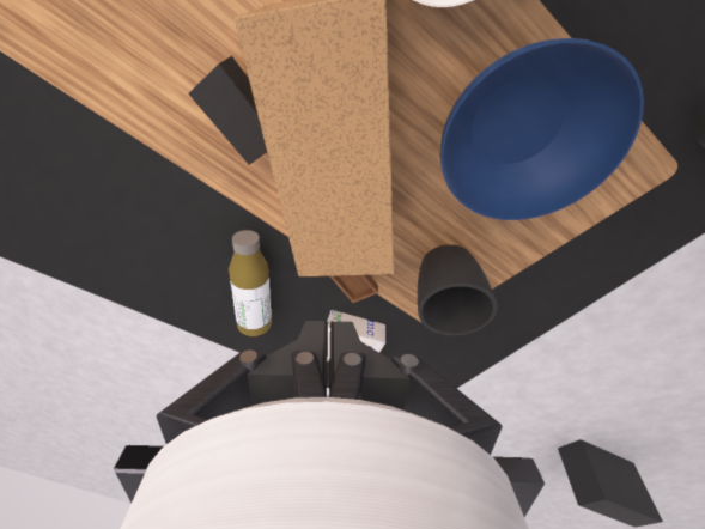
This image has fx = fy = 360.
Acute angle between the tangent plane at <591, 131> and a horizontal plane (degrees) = 47
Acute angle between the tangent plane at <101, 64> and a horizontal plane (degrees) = 0
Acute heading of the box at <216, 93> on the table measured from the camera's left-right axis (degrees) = 57
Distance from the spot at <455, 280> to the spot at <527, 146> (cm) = 13.6
